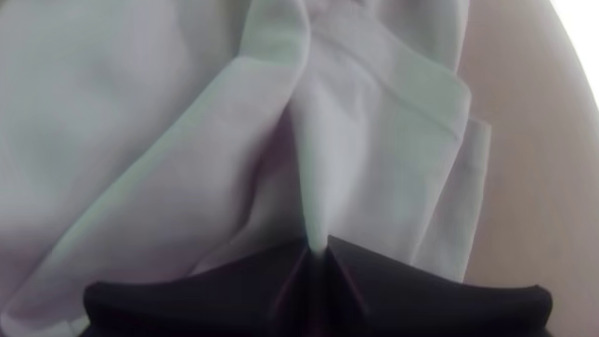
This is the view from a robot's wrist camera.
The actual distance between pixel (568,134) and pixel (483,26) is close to fourteen centimetres.
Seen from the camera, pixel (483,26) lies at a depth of twenty centimetres.
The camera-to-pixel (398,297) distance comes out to five centimetres.
